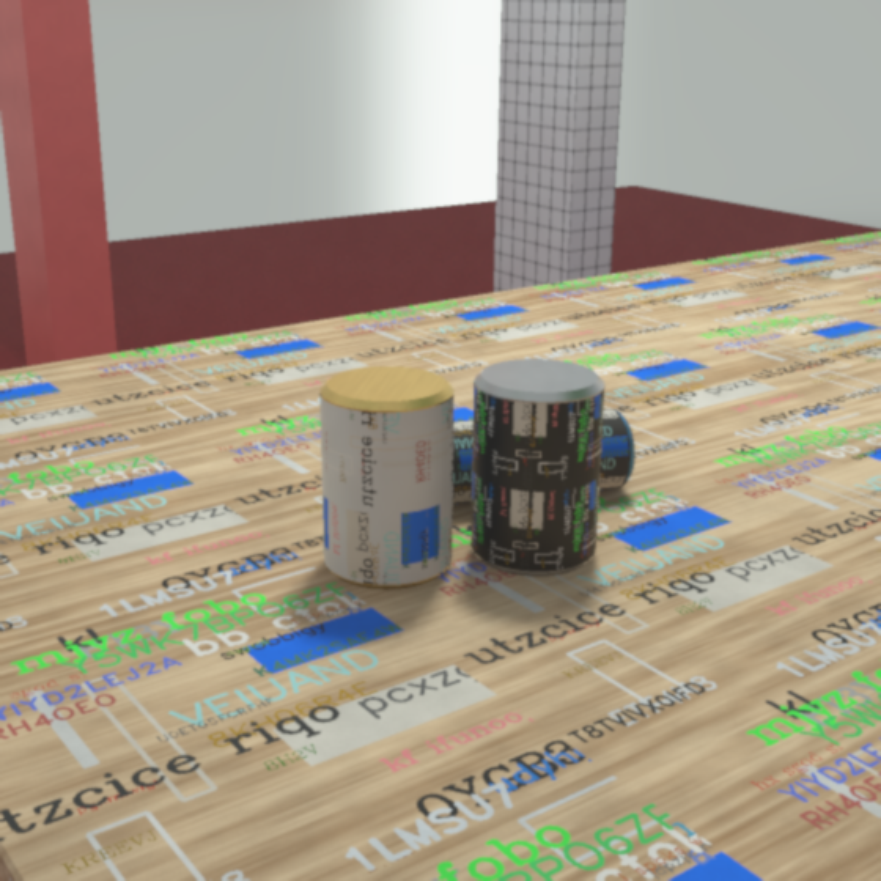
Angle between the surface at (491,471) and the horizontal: 90°
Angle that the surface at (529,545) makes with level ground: 90°
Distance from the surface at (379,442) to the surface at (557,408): 9.8 centimeters
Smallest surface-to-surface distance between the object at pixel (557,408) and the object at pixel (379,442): 1.3 centimeters
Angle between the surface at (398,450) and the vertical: 0°
